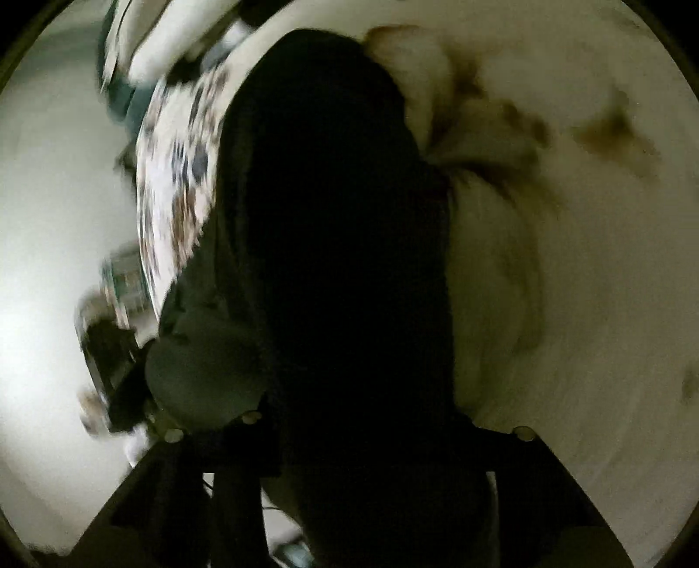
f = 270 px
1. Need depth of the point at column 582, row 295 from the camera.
97 mm
